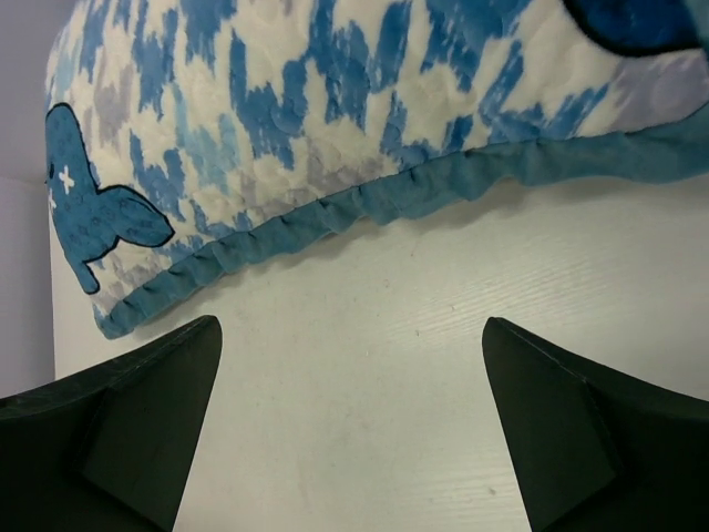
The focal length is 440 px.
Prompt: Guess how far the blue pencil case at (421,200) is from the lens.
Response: I'd need a view that shows the blue pencil case, and this one doesn't.

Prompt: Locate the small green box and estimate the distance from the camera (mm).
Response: I can't spot any small green box.

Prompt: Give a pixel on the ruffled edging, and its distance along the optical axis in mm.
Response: (366,205), 340 mm

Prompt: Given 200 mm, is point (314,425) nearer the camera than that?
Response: no

